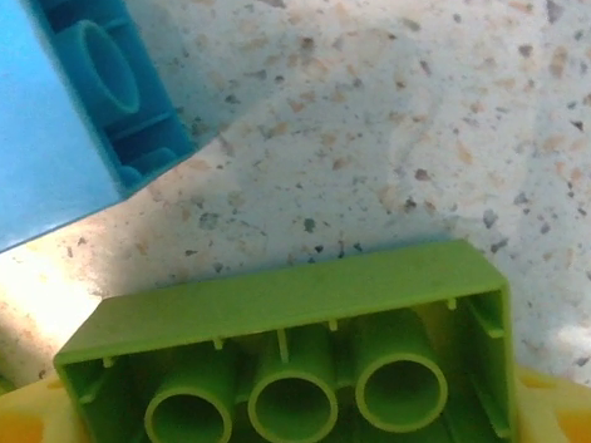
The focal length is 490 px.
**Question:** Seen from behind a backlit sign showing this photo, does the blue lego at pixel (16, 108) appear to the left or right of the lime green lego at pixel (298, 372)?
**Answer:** right

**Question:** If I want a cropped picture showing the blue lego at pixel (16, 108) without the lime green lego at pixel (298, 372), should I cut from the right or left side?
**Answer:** right

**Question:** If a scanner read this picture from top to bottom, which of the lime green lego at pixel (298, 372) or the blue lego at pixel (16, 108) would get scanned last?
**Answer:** the lime green lego

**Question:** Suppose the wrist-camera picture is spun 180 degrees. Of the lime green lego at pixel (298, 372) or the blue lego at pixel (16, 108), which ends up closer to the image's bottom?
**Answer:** the blue lego

